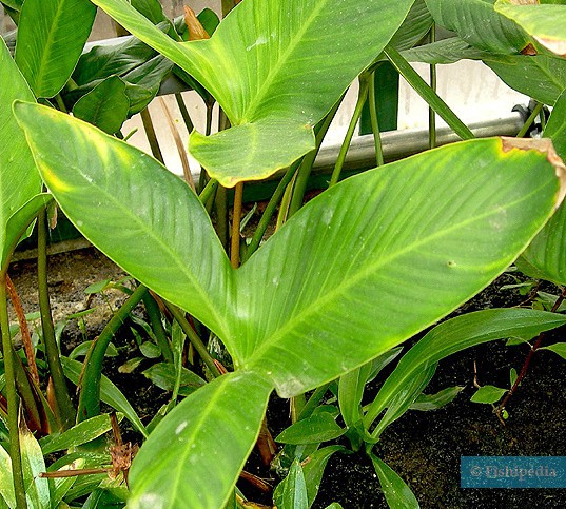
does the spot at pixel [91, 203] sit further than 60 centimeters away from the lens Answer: no
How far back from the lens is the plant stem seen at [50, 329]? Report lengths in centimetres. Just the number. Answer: 75.5
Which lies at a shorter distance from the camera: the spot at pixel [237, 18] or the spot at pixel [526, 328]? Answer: spot at pixel [237, 18]
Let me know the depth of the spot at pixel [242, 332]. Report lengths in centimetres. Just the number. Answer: 50.2
